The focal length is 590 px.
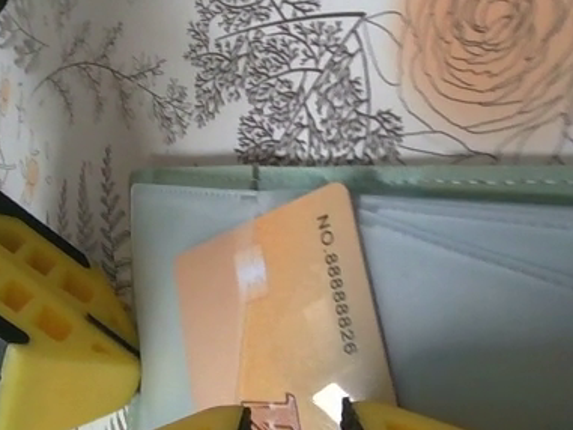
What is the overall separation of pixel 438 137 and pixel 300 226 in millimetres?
35

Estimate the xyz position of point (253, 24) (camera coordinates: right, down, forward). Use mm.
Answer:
(-8, -45, 139)

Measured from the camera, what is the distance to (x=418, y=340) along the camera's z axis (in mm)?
101

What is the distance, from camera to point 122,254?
187 mm

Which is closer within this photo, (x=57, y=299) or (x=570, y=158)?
(x=570, y=158)

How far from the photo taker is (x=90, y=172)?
0.674 ft

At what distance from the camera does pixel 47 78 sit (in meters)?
0.239

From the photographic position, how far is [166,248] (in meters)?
0.161

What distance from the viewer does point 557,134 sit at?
8.6 cm

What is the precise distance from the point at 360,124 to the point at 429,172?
0.063 ft

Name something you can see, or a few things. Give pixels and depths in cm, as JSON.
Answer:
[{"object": "orange card", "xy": [257, 298], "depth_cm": 13.0}]

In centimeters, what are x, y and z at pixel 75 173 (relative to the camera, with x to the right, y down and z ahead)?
(-7.7, -1.5, 21.6)

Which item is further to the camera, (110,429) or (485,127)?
(110,429)

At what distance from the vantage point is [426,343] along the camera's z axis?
0.101 m

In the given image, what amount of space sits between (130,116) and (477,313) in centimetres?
13.0

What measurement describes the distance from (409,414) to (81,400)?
101mm

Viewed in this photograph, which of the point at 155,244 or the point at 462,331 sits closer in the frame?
the point at 462,331

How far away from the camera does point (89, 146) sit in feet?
0.679
